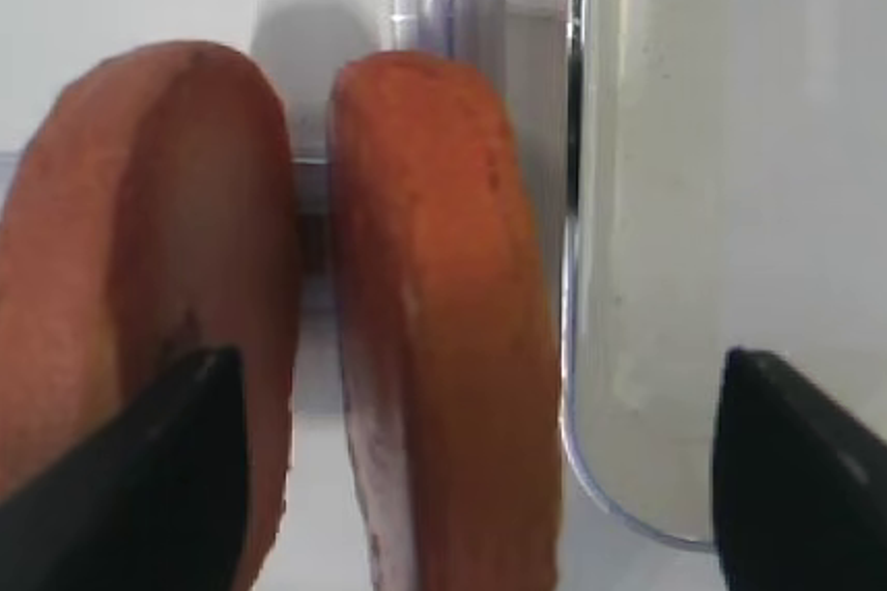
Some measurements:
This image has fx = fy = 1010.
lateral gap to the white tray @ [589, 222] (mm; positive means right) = 23
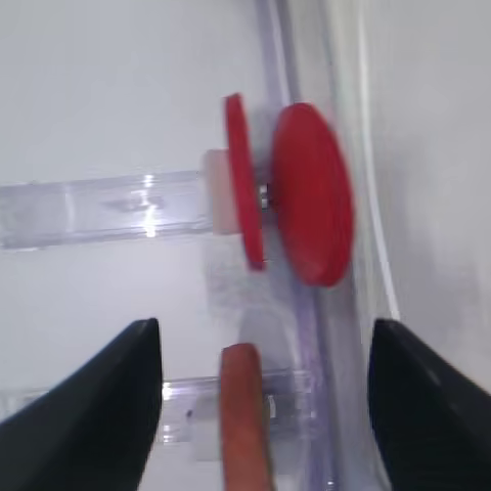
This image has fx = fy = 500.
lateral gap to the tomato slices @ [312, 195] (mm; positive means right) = 20
